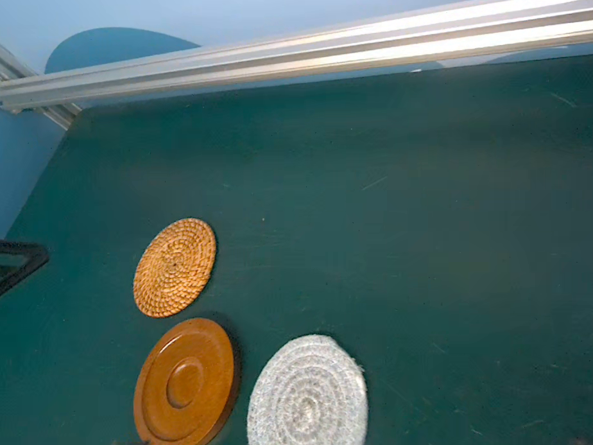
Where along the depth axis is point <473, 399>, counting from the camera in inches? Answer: 11.4
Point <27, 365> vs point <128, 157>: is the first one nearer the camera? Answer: Yep
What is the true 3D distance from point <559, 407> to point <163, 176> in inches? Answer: 19.6
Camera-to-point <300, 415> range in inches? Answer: 13.5
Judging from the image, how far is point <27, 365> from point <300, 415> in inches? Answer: 14.4
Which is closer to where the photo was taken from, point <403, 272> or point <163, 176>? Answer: point <403, 272>
